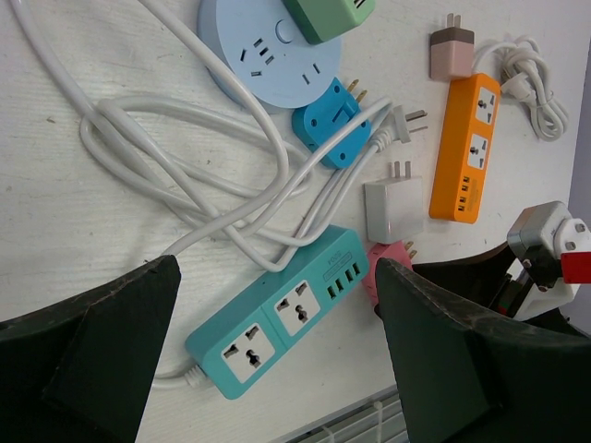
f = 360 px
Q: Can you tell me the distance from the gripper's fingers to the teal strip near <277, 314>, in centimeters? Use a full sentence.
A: The Euclidean distance from the gripper fingertips to the teal strip near <277, 314> is 12.9 cm.
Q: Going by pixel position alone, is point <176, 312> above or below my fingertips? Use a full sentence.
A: Point <176, 312> appears below the fingertips in the 2D image.
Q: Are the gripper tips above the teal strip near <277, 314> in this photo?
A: Yes.
